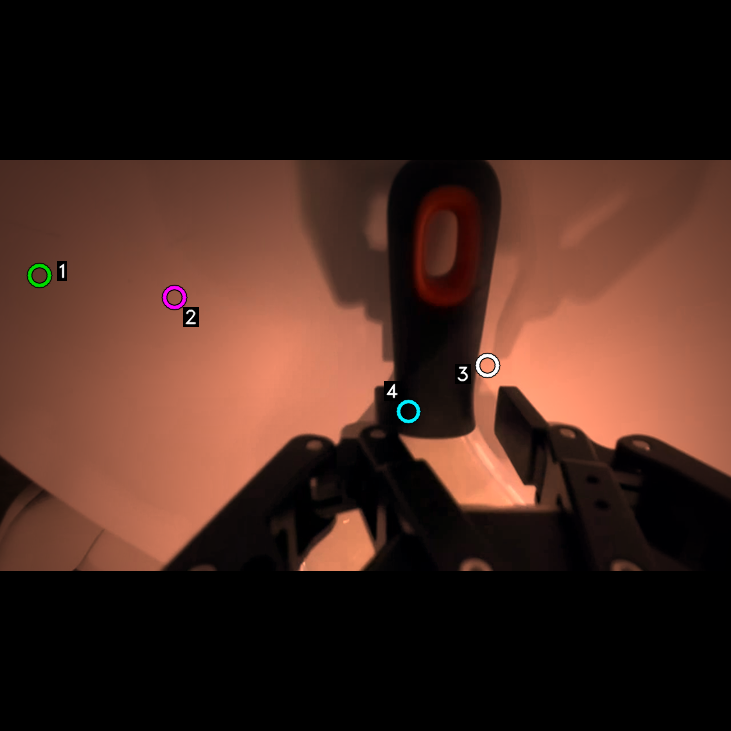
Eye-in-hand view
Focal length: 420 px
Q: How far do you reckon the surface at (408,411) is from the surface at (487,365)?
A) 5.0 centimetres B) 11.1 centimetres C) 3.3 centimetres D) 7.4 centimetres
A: A
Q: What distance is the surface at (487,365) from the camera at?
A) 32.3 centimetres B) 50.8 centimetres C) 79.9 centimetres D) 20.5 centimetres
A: D
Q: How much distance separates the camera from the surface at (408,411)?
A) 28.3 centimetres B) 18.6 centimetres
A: B
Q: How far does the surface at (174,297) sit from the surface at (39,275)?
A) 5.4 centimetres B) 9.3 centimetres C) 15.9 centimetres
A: A
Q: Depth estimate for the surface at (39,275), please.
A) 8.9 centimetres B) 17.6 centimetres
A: B
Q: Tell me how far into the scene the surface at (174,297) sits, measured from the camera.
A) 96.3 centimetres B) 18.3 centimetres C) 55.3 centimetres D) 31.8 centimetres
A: B
